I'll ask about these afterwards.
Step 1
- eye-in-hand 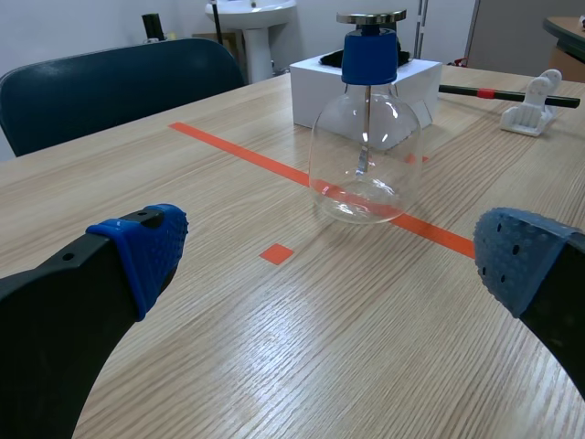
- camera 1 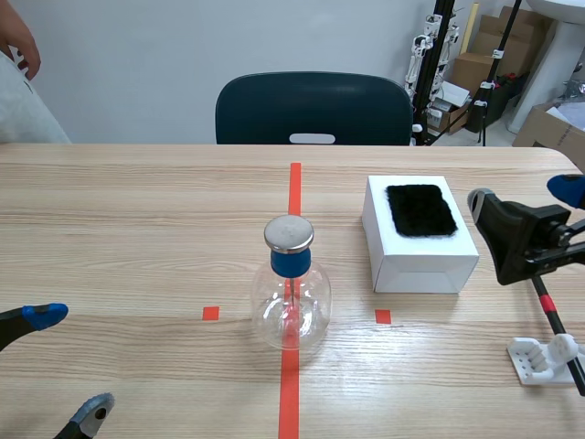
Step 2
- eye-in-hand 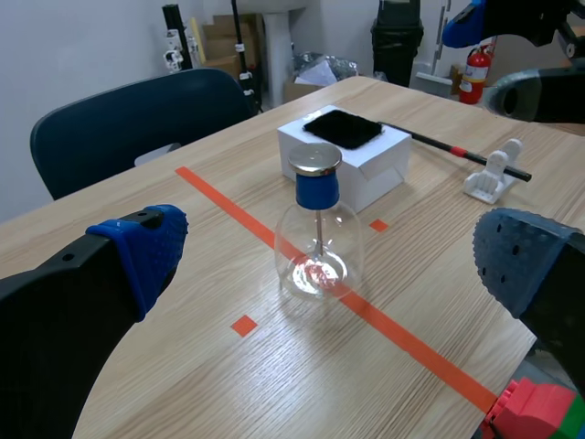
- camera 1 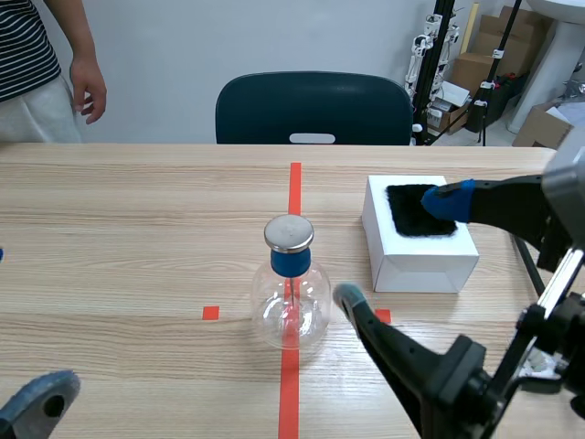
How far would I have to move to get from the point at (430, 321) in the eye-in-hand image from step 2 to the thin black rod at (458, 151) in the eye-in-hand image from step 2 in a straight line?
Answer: 0.307 metres
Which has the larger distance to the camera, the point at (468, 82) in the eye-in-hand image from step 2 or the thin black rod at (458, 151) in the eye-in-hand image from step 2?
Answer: the point at (468, 82) in the eye-in-hand image from step 2
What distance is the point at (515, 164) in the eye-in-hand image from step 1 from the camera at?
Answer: 0.380 metres
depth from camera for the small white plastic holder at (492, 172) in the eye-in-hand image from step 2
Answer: 0.496 metres
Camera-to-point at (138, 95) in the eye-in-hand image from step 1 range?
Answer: 0.676 metres
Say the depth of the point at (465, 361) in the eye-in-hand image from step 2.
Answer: 0.324 metres
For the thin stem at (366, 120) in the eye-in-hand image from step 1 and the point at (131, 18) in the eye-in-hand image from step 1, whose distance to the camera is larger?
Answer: the point at (131, 18) in the eye-in-hand image from step 1
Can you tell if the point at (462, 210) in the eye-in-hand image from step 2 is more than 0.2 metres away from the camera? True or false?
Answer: true
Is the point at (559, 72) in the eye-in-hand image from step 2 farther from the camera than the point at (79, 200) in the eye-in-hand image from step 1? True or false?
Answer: false
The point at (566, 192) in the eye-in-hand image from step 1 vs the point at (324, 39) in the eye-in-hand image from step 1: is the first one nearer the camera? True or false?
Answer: true
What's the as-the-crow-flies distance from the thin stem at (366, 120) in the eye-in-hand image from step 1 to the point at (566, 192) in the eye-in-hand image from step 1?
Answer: 0.220 metres
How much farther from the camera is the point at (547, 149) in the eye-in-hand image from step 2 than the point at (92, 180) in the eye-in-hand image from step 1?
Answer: 0.203 metres
